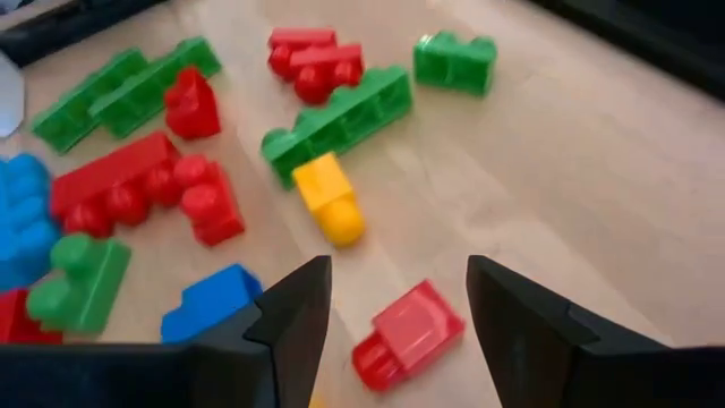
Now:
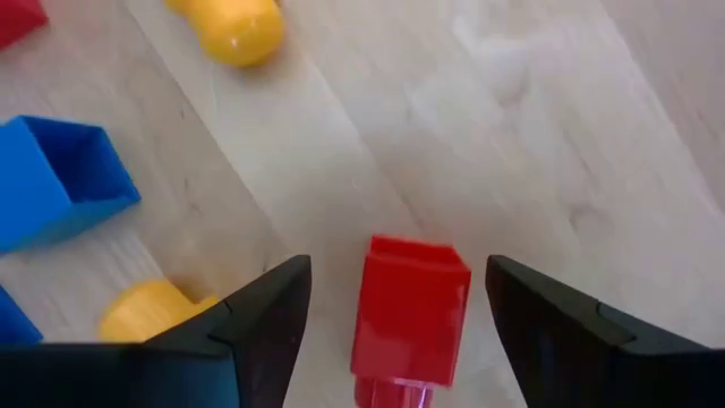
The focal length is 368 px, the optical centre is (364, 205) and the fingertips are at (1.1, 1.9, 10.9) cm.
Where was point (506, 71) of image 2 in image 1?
[486, 246]
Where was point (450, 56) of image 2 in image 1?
[453, 239]
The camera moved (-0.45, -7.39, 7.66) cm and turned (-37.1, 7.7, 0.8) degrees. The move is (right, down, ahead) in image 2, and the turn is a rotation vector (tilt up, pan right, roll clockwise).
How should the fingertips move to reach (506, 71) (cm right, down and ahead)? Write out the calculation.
Same point in image 1: (486, 246)
Lens distortion: small
With the camera's turn undone = (486, 246) rotated by (37.1, -7.7, -0.8) degrees = (445, -13)
Shift in y = -13 - 71 = -84 px
Pixels from centre = -13 - 205 = -218 px
Depth = (focal length × move down - pixels from centre × move ahead) / shift = (368 × (-7.39) - (-218) × 7.66) / (-84) = (-2719.52 - (-1669.88)) / (-84) = -1049.64 / (-84) = 12.5 cm
Right of the camera = (x - centre x) × depth / focal length = (506 - 364) × 12.5 / 368 = 4.8 cm
Down from the camera = (y - centre y) × depth / focal length = (71 - 205) × 12.5 / 368 = -4.6 cm
Offset = (right, down, depth) - fingertips = (4.8, -4.6, 12.5) - (1.1, 1.9, 10.9) = (3.7, -6.5, 1.6) cm
Would closing now pinch that exact spot? no
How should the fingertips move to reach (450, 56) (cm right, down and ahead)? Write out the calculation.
Same point in image 1: (453, 239)
Lens distortion: small
With the camera's turn undone = (453, 239) rotated by (37.1, -7.7, -0.8) degrees = (409, -22)
Shift in y = -22 - 56 = -78 px
Pixels from centre = -22 - 205 = -227 px
Depth = (focal length × move down - pixels from centre × move ahead) / shift = (368 × (-7.39) - (-227) × 7.66) / (-78) = (-2719.52 - (-1738.82)) / (-78) = -980.7 / (-78) = 12.6 cm
Right of the camera = (x - centre x) × depth / focal length = (450 - 364) × 12.6 / 368 = 2.9 cm
Down from the camera = (y - centre y) × depth / focal length = (56 - 205) × 12.6 / 368 = -5.1 cm
Offset = (right, down, depth) - fingertips = (2.9, -5.1, 12.6) - (1.1, 1.9, 10.9) = (1.8, -7.0, 1.7) cm
Would closing now pinch that exact spot? no
